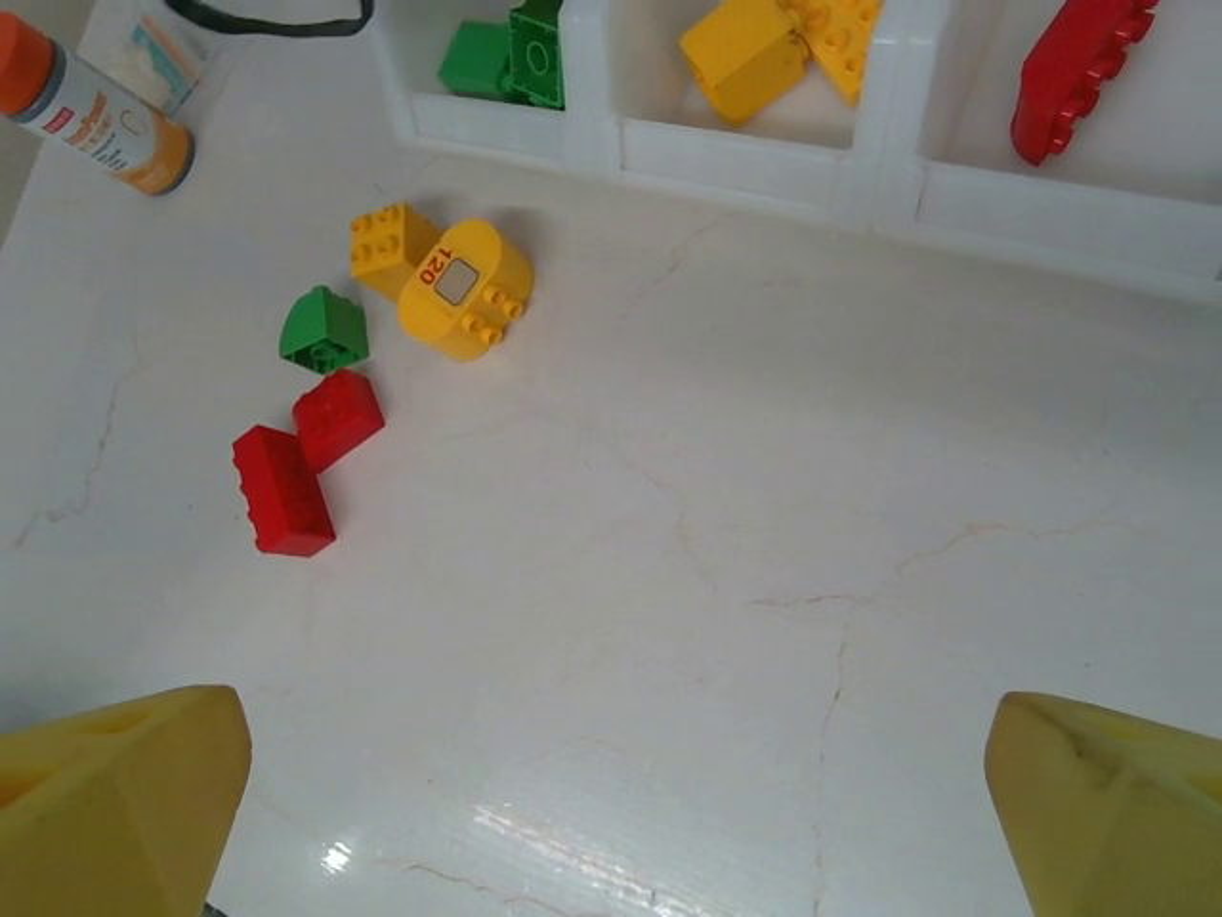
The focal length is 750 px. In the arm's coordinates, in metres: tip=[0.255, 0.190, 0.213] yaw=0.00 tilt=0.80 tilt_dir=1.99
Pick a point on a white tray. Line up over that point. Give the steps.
White tray: at (919, 167)
Where the gripper would land: (824, 676)
Gap right in the picture ≈ 0.047 m
Gap up in the picture ≈ 0.164 m
Picture right, in the arm's axes = (cos(yaw), sin(yaw)) = (cos(0.00), sin(0.00)) = (1.000, 0.000)
Picture up, in the arm's axes = (-sin(yaw), cos(yaw)) = (0.000, 1.000)
Move = gap right × picture right + gap up × picture up = 0.047 × (1.000, 0.000) + 0.164 × (0.000, 1.000) = (0.047, 0.164) m
Goal = tip + move = (0.255, 0.190) + (0.047, 0.164) = (0.302, 0.354) m
Distance to move = √(0.047² + 0.164²) = 0.171 m
Already lined up (within 0.02 m)? 0.171 ≥ 0.02, so no
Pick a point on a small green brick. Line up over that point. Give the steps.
Small green brick: at (325, 339)
Where the gripper would land: (824, 676)
Gap right in the picture ≈ -0.223 m
Gap up in the picture ≈ 0.154 m
Picture right, in the arm's axes = (cos(yaw), sin(yaw)) = (cos(0.00), sin(0.00)) = (1.000, 0.000)
Picture up, in the arm's axes = (-sin(yaw), cos(yaw)) = (0.000, 1.000)
Move = gap right × picture right + gap up × picture up = -0.223 × (1.000, 0.000) + 0.154 × (0.000, 1.000) = (-0.223, 0.154) m
Goal = tip + move = (0.255, 0.190) + (-0.223, 0.154) = (0.032, 0.344) m
Distance to move = √((-0.223)² + 0.154²) = 0.271 m
Already lined up (within 0.02 m)? 0.271 ≥ 0.02, so no
